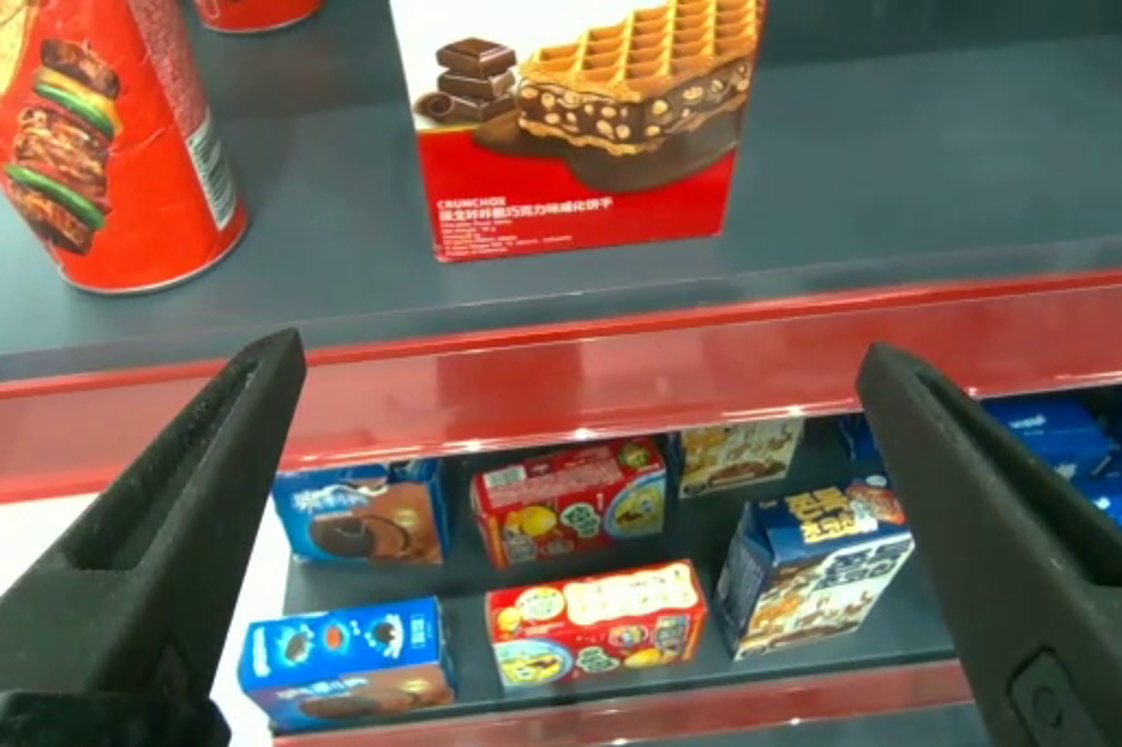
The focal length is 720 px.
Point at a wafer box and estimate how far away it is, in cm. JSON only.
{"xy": [579, 97], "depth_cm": 18.7}
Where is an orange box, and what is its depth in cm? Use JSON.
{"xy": [583, 625], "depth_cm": 46.0}
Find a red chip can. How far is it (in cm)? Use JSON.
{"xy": [60, 77], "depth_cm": 18.1}
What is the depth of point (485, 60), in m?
0.177
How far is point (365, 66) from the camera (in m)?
0.309
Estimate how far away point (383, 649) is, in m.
0.454
